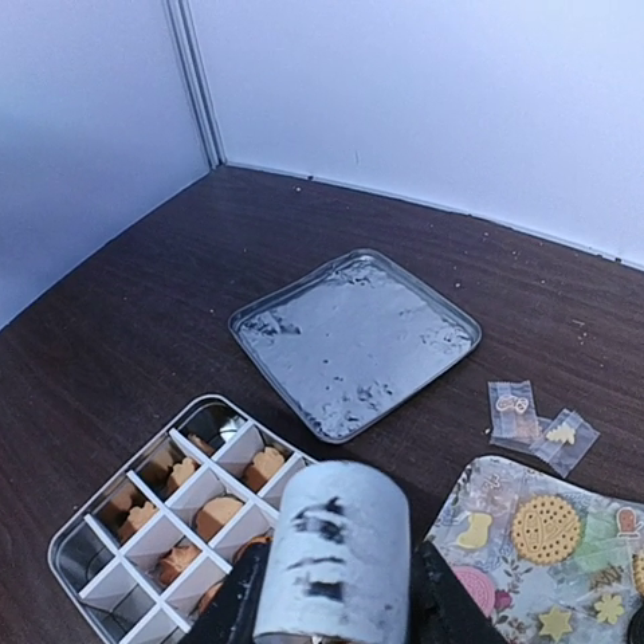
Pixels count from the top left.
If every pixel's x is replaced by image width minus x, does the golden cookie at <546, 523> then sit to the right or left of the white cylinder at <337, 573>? left
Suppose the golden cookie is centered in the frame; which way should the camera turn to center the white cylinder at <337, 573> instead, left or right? left
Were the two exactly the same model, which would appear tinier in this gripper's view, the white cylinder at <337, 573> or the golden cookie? the golden cookie
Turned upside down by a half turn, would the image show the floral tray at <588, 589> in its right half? no
